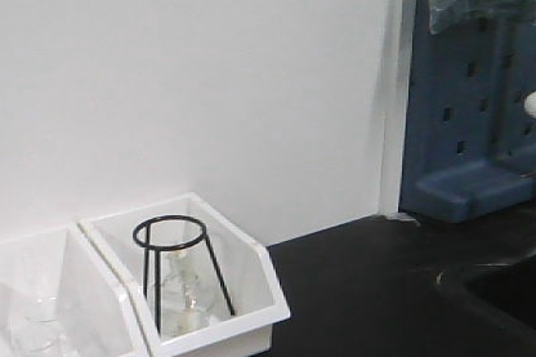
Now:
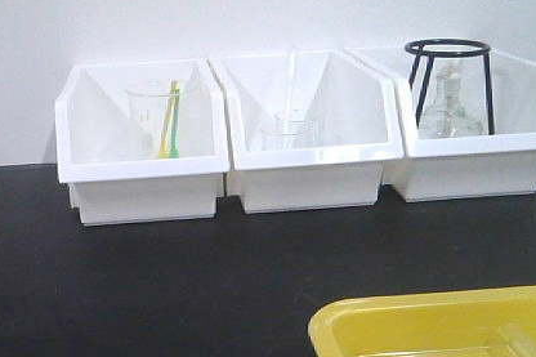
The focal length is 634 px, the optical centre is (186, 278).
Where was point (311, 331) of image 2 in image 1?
out of view
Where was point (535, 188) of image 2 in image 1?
[269, 346]
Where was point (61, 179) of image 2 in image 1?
out of view
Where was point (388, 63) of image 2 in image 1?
[124, 229]
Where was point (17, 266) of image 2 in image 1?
out of view
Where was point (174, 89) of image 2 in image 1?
out of view
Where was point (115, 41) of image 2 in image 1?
out of view
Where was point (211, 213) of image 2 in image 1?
out of view
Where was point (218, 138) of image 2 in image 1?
out of view
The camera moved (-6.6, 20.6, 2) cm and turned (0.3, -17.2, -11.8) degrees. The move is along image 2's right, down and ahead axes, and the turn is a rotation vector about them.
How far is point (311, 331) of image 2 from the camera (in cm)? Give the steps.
Same point in image 1: out of view, so can't triangulate
Estimated depth ≈ 38.7 cm
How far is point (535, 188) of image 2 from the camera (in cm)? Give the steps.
Same point in image 1: (269, 346)
Lens distortion: small
Corrected for the turn = (269, 346) rotated by (-0.3, 17.2, 11.8) degrees = (457, 393)
Disparity in y = 393 - 188 = 205 px
Pixels from centre = 393 - 278 = 115 px
Depth = (focal length · move down - pixels from centre · move ahead) / disparity = (634 · 20.6 - 115 · 2) / 205 = (13060.4 - 230) / 205 = 12830.4 / 205 = 62.6 cm
